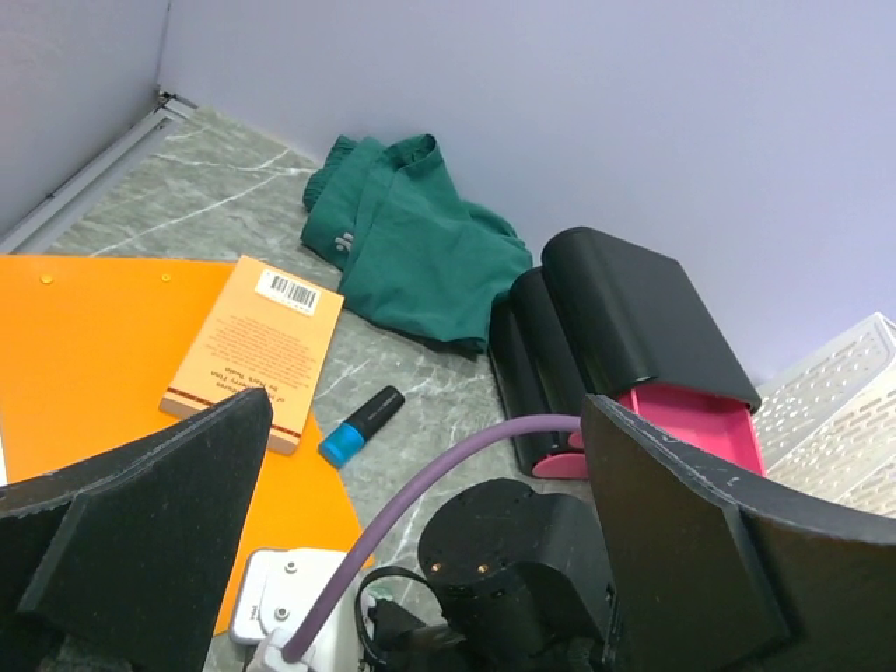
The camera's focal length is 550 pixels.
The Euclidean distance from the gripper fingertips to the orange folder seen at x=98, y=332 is 0.38 meters.
